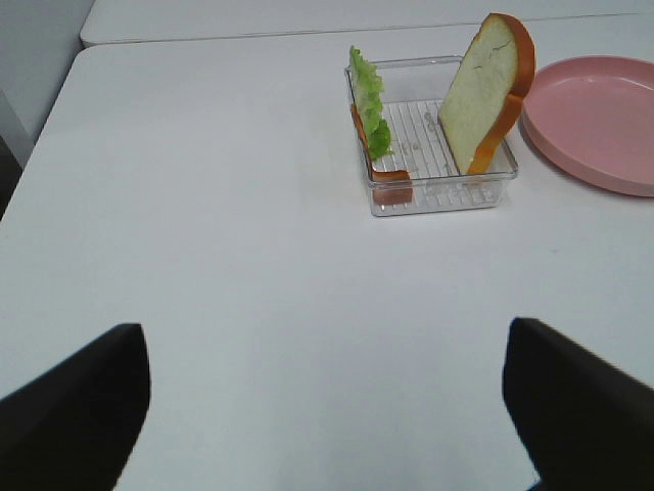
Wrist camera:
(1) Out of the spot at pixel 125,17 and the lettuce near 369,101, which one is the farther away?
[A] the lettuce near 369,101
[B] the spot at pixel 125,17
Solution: B
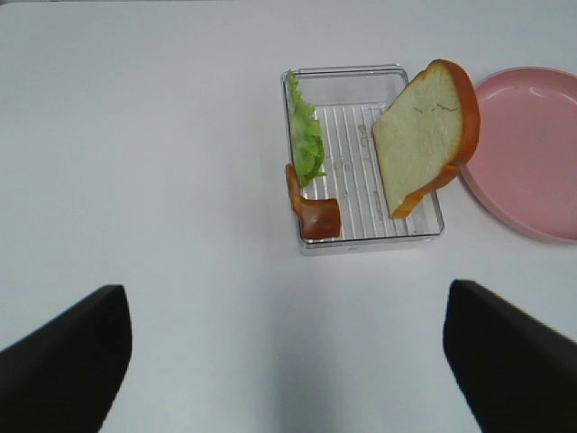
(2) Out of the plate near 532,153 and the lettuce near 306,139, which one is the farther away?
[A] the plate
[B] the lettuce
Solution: A
